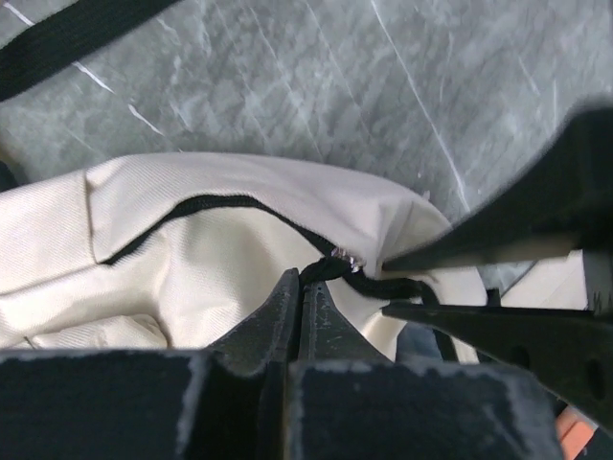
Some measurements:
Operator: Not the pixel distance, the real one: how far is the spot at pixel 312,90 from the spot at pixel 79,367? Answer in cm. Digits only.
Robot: 25.7
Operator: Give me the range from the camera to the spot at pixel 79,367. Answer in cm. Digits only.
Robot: 3.4
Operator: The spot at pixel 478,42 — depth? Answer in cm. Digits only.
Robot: 27.3
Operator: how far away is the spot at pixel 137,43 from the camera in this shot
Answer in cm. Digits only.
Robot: 26.1
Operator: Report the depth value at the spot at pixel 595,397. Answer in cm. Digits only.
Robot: 8.4
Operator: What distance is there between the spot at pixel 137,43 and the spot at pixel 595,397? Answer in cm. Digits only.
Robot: 28.7
